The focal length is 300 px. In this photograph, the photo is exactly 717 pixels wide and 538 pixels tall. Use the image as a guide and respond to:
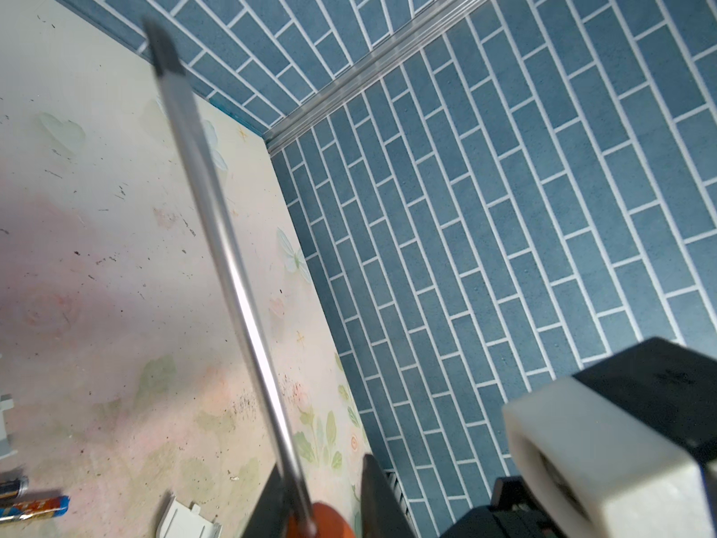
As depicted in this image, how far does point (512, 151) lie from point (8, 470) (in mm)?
682

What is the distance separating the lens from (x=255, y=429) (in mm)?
321

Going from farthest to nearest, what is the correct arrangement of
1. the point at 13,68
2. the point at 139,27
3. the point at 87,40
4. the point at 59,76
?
the point at 139,27 → the point at 87,40 → the point at 59,76 → the point at 13,68

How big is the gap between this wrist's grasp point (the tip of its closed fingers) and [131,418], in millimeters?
213

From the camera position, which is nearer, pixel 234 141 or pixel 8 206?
pixel 8 206

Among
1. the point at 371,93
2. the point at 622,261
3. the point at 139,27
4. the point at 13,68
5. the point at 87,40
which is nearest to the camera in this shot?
the point at 13,68

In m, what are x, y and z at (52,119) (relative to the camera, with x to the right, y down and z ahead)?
(-0.269, -0.124, 0.245)

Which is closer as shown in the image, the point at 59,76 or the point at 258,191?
the point at 59,76

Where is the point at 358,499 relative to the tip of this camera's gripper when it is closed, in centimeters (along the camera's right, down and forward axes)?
(1.0, 28.8, 37.2)

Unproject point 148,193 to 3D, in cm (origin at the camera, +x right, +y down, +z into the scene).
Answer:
(-22.9, -7.6, 30.9)

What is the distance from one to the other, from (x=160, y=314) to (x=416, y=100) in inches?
22.12

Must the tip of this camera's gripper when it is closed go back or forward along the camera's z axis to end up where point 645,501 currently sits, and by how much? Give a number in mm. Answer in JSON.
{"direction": "back", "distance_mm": 28}

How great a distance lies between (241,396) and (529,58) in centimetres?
65.0

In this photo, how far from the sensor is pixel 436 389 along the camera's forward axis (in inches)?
23.50

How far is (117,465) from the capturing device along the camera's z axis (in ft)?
0.624

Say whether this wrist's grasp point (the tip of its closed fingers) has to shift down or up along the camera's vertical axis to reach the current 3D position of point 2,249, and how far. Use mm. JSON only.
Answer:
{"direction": "up", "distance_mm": 72}

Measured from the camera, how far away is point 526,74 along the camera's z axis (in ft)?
1.817

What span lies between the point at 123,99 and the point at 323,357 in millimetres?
435

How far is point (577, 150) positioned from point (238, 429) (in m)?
0.617

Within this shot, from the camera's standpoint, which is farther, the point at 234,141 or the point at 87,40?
the point at 234,141

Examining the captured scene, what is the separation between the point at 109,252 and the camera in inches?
9.66

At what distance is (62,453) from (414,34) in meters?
0.712

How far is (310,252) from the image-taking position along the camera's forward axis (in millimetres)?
684

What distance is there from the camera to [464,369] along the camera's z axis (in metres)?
0.581

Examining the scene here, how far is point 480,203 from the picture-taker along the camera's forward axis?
575mm

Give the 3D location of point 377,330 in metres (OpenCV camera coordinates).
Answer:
(0.036, 0.124, 0.634)

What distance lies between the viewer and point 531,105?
0.551 meters
